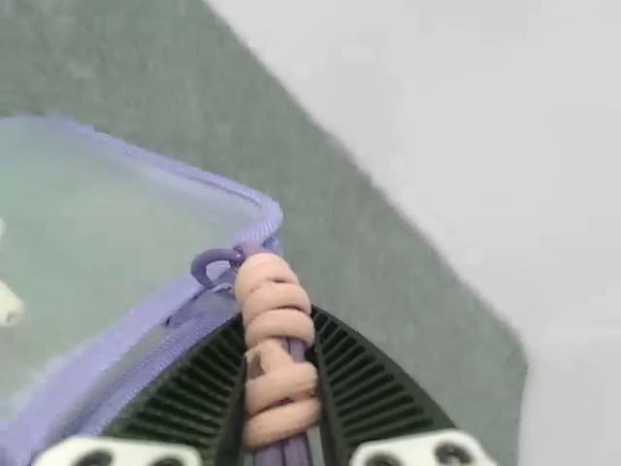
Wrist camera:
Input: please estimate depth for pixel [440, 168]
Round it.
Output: Approximately 19 inches.
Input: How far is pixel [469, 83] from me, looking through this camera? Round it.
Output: 16 inches from the camera.
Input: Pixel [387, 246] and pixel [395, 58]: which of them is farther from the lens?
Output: Pixel [387, 246], I'd say.
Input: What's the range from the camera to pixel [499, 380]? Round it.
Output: Somewhere near 23 inches.
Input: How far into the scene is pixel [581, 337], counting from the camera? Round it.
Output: It's 23 inches away.
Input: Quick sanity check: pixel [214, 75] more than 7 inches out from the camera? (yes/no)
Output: yes
